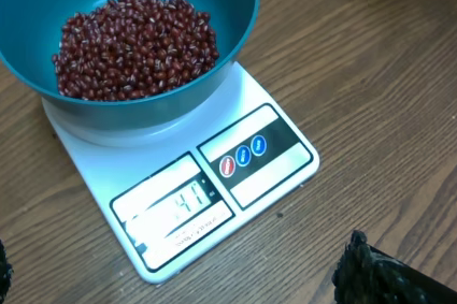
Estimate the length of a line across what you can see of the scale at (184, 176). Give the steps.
Real size: about 15.1 cm
Edge pixels: (94, 196), (265, 92)
Apparent size = sqrt((265 - 94)^2 + (196 - 92)^2) = 200 px
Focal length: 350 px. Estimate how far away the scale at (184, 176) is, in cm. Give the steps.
Distance from the camera = focal length * real size / apparent size = 350 * 15.1 / 200 = 26.4 cm
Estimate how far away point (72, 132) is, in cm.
25.3
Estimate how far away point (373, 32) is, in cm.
32.7
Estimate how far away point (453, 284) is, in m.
0.228
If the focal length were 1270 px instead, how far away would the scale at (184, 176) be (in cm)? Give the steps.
Distance from the camera = focal length * real size / apparent size = 1270 * 15.1 / 200 = 95.9 cm
